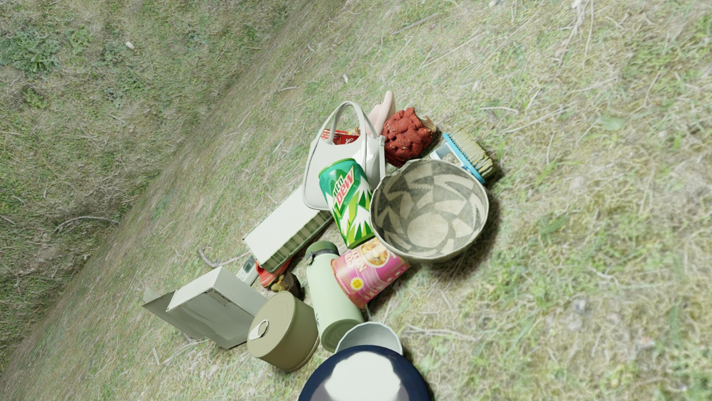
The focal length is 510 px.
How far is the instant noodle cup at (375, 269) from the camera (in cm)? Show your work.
Opposite edges: (342, 291), (388, 249)
Physical span ≈ 10.2 cm
Span in pixels = sqrt((388 - 342)^2 + (291 - 249)^2) = 62 px
Distance from the camera = focal length * physical span / span in pixels = 510 * 10.2 / 62 = 83.9 cm
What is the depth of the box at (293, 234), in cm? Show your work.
Opposite edges: (264, 269), (326, 211)
Physical span ≈ 18.8 cm
Span in pixels = sqrt((326 - 264)^2 + (269 - 211)^2) = 85 px
Distance from the camera = focal length * physical span / span in pixels = 510 * 18.8 / 85 = 112.8 cm
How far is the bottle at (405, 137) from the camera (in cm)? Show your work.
Opposite edges: (386, 160), (429, 118)
Physical span ≈ 12.0 cm
Span in pixels = sqrt((429 - 386)^2 + (160 - 118)^2) = 60 px
Distance from the camera = focal length * physical span / span in pixels = 510 * 12.0 / 60 = 102.0 cm
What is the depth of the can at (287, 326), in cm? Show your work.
Opposite edges: (305, 303), (267, 362)
Physical span ≈ 12.9 cm
Span in pixels = sqrt((305 - 267)^2 + (362 - 303)^2) = 70 px
Distance from the camera = focal length * physical span / span in pixels = 510 * 12.9 / 70 = 94.0 cm
